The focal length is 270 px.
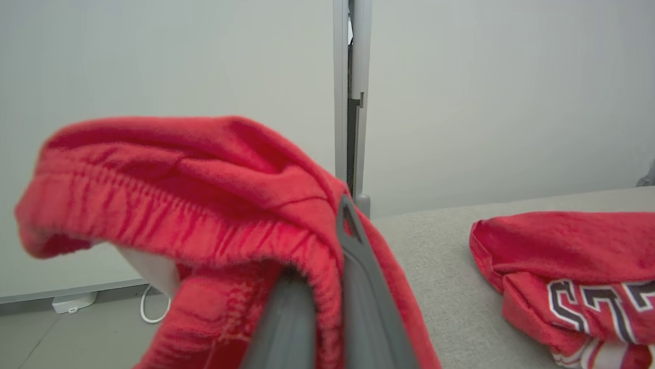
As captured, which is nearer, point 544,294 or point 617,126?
point 544,294

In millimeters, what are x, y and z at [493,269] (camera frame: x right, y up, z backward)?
(168, -86, -266)

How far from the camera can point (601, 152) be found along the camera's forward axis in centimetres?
81.9

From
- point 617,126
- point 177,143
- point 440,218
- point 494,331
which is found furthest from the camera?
point 617,126

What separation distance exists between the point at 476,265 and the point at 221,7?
578 millimetres

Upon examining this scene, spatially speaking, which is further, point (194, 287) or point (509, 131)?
point (509, 131)

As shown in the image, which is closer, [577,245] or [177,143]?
[177,143]

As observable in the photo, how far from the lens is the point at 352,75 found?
0.590 m

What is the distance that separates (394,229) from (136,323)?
0.688 m

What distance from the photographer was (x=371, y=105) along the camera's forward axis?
2.037 ft

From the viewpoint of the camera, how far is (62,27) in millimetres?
448

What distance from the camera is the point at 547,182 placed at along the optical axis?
2.726 ft

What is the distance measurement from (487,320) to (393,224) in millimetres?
190

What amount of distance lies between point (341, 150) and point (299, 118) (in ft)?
0.418

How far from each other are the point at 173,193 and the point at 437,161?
2.413 ft

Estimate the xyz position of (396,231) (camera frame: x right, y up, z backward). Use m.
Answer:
(0.100, -0.069, -0.390)

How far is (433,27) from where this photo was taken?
56.8 centimetres

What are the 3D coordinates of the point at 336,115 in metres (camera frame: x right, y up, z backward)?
(0.019, 0.156, -0.616)

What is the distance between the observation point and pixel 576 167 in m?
0.825

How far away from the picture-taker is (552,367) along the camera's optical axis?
7.71 inches

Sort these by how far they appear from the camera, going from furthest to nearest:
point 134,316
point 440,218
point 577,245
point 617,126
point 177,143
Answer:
point 617,126
point 134,316
point 440,218
point 577,245
point 177,143

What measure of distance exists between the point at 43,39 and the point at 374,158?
2.236 ft

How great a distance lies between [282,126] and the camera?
0.600m
